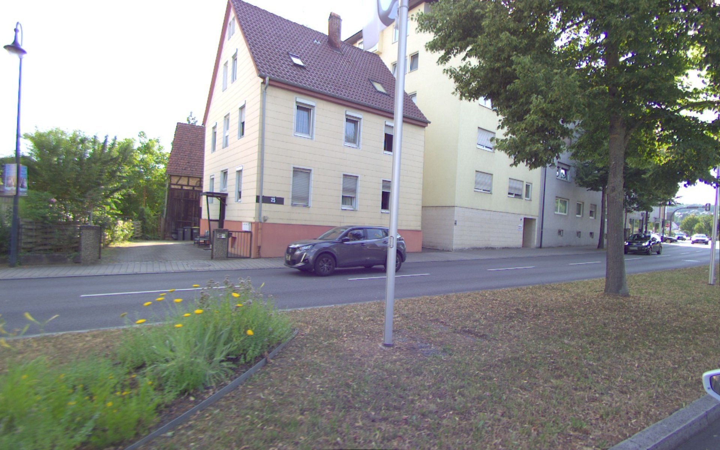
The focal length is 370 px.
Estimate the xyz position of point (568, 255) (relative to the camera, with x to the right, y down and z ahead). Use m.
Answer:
(11.51, 1.49, 20.66)

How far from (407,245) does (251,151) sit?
7.45m

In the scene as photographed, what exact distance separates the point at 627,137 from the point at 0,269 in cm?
1637

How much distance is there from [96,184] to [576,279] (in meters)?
18.3

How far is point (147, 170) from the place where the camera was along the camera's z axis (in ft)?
110

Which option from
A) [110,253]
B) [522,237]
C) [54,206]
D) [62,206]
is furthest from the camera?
[522,237]

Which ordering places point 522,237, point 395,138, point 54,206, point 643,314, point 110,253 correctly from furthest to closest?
1. point 522,237
2. point 110,253
3. point 54,206
4. point 643,314
5. point 395,138

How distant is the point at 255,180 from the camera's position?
14914 millimetres

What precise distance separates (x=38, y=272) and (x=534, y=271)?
14991 mm

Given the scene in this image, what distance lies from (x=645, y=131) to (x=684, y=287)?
3.94 m

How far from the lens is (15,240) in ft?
36.6

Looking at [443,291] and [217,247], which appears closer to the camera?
[443,291]

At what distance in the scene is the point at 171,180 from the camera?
94.3ft

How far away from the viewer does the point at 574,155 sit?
9.44 metres

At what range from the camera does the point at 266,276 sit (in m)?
10.3

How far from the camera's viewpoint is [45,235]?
42.9 ft

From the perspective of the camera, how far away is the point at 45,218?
12.8 metres

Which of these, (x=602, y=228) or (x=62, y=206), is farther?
(x=62, y=206)

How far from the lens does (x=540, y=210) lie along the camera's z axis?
28.5m

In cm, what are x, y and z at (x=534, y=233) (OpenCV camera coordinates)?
(1315, 44, 2834)

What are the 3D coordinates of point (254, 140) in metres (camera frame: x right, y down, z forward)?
(-4.40, -3.40, 14.96)

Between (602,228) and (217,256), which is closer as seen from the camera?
(602,228)

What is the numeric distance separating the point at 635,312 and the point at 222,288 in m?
7.90
